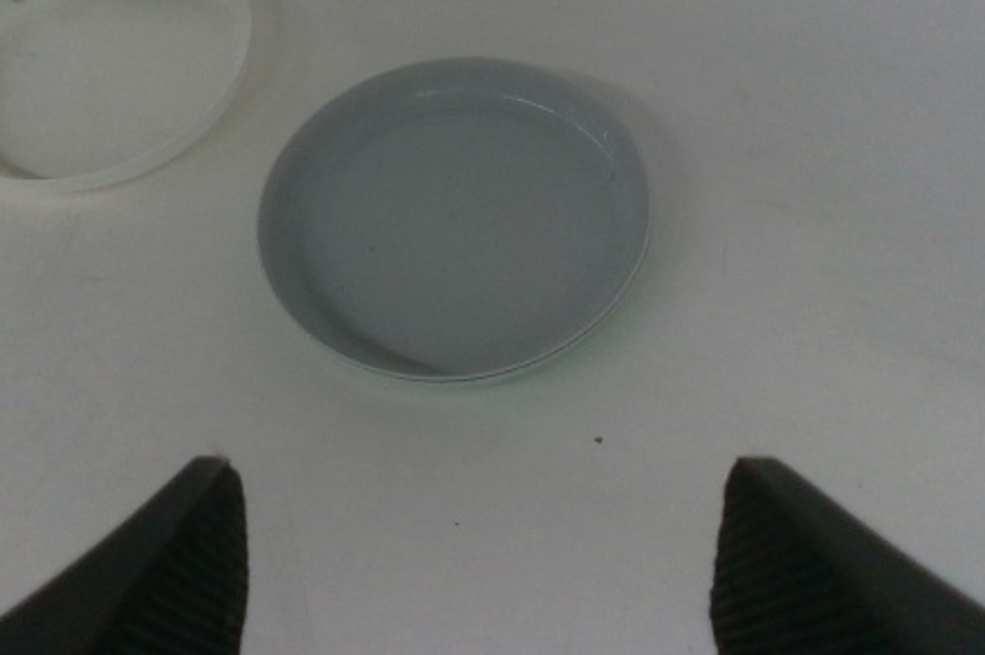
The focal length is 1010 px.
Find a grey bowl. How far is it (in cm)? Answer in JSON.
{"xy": [456, 218], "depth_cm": 48.7}
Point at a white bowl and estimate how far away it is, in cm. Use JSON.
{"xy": [97, 66], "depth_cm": 59.8}
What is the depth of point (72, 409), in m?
0.469
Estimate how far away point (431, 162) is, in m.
0.510
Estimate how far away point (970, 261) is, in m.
0.439
